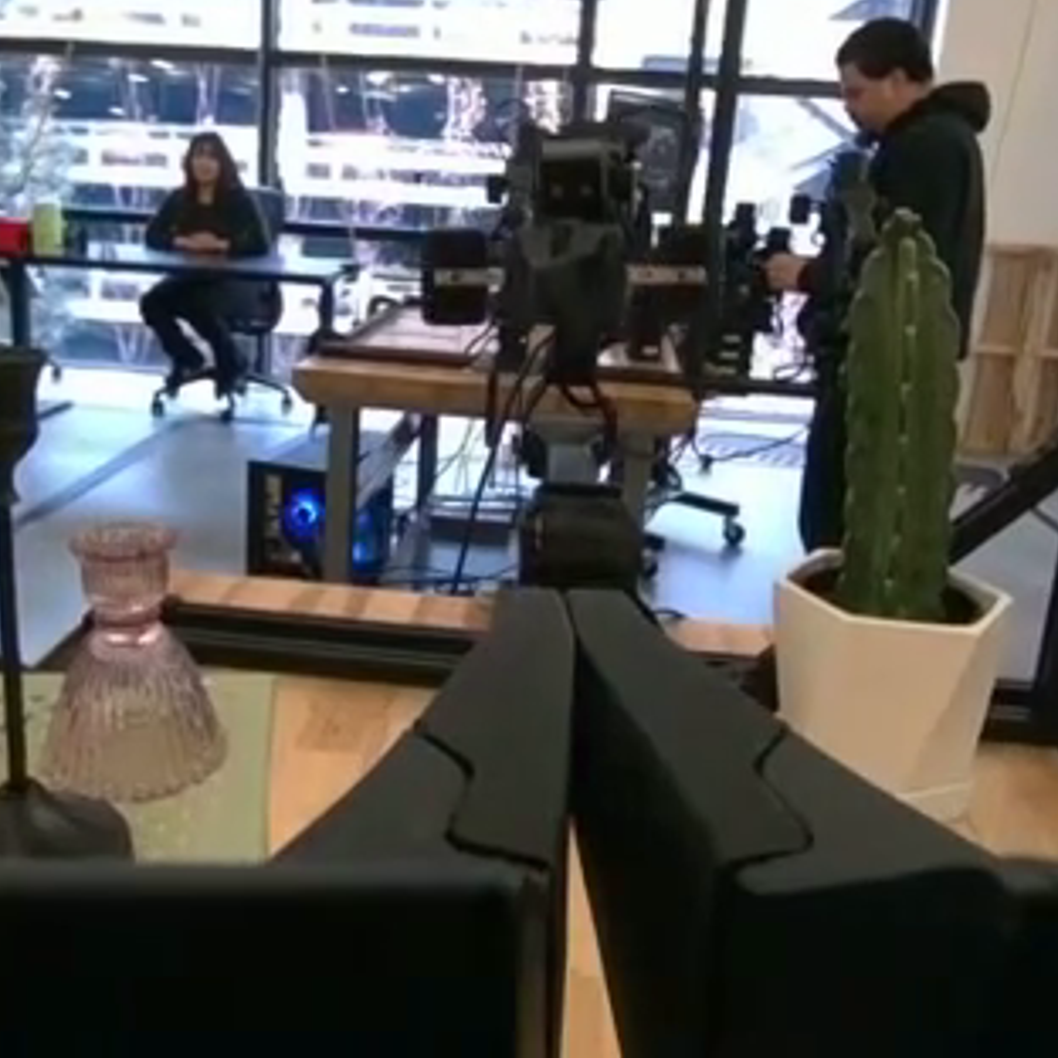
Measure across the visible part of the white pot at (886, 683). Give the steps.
True size ≈ 13.1 cm
Opposite edges: (779, 664), (989, 704)
Apparent size = √((989 - 779)² + (704 - 664)²) = 214 px
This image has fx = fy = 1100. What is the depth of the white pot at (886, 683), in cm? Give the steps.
Depth = focal length · true size / apparent size = 1100 · 13.1 / 214 = 67.3 cm
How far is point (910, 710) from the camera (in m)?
0.683
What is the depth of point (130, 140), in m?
4.870
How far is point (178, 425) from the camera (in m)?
4.774
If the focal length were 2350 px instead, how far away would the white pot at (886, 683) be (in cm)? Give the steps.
Depth = focal length · true size / apparent size = 2350 · 13.1 / 214 = 143.9 cm
